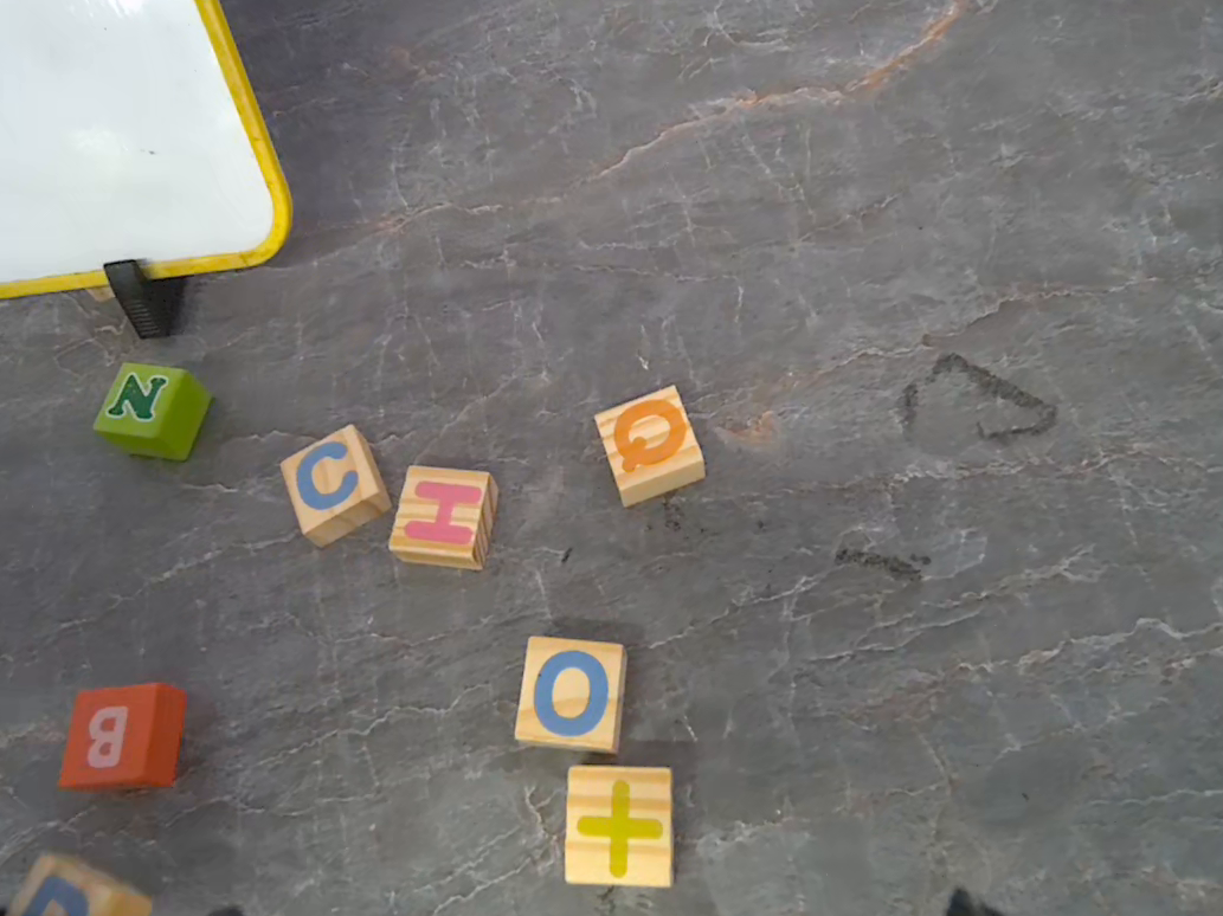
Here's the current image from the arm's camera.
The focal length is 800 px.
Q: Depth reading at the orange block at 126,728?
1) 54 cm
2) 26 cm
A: 2
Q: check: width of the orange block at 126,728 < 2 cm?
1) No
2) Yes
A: 1
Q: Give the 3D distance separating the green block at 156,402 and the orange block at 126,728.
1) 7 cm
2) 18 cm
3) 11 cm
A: 3
